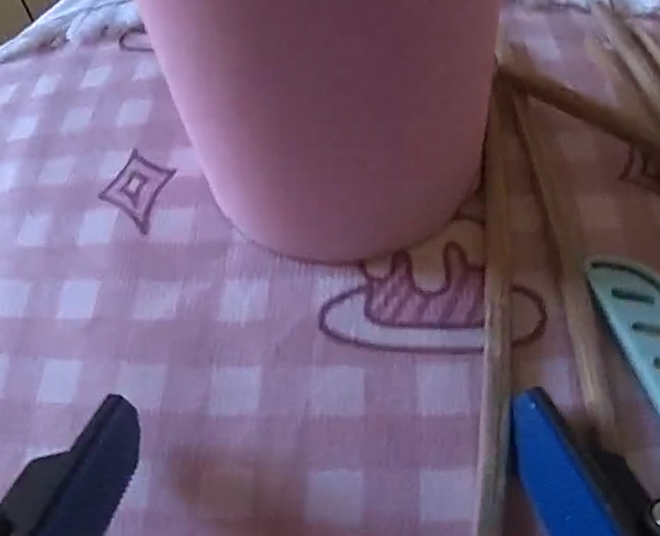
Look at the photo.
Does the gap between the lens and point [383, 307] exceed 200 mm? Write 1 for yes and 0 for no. 0
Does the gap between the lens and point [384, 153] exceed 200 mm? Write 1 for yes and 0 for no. 0
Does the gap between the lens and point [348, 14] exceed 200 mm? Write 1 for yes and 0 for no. 0
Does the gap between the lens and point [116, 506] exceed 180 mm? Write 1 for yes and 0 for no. 0
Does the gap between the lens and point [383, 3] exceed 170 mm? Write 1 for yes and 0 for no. 0
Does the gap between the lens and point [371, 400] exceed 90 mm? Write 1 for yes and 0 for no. 1
